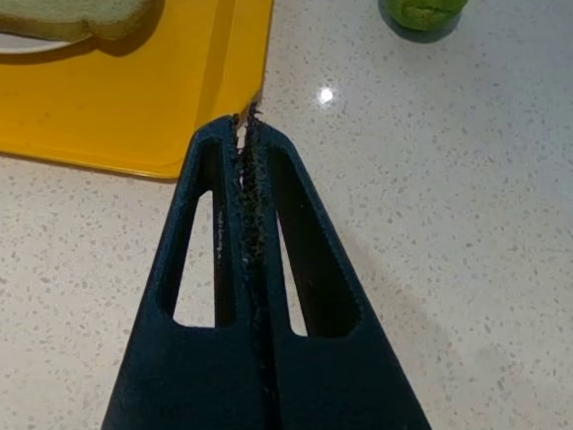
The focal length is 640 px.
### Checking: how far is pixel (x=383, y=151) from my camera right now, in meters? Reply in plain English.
The distance from the camera to pixel (x=383, y=151) is 0.433 m.

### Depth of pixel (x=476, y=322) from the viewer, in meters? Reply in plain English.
Pixel (x=476, y=322) appears at a camera distance of 0.399 m.

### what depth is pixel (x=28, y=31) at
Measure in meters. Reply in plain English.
The range from the camera to pixel (x=28, y=31) is 0.393 m.

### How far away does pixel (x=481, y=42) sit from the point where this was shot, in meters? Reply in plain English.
Relative to the camera, pixel (x=481, y=42) sits at a depth of 0.490 m.

